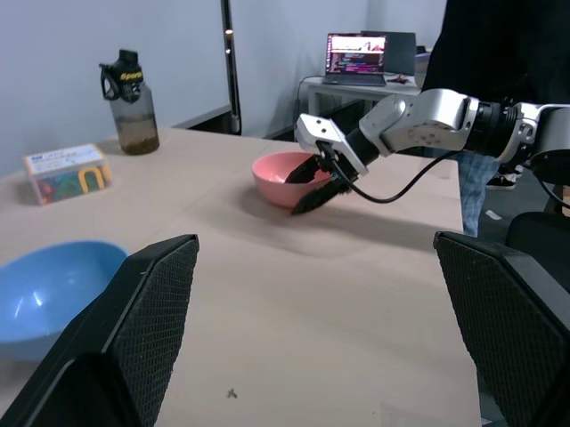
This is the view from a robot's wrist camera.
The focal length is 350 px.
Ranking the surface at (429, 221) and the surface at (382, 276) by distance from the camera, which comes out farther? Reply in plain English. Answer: Comparing the surface at (382, 276) and the surface at (429, 221), the more distant object is the surface at (429, 221).
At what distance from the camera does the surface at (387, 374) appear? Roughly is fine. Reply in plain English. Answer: The camera is separated from the surface at (387, 374) by 28 centimetres.
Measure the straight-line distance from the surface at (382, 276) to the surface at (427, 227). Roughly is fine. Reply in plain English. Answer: The distance of the surface at (382, 276) from the surface at (427, 227) is about 12 centimetres.
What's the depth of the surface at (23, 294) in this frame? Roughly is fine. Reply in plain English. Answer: In this image, the depth of the surface at (23, 294) is roughly 33 centimetres.
